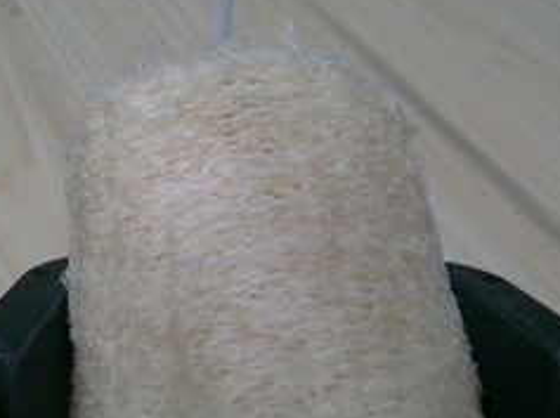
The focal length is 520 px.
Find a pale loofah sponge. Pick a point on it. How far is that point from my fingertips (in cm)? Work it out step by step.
Where the fingertips would meet: pixel (247, 282), depth ≈ 11.2 cm
Pale loofah sponge: pixel (275, 405), depth ≈ 6.1 cm
Forward = object depth - fingertip depth = 6.1 - 11.2 = -5.1 cm
Right of the fingertips ≈ -0.1 cm
Down from the fingertips ≈ 1.2 cm
Total distance = sqrt(forward^2 + right^2 + down^2) = sqrt((-5.1)^2 + (-0.1)^2 + 1.2^2) = 5.2 cm
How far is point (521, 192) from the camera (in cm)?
22.8
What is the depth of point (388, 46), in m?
0.27
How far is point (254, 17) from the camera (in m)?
0.28
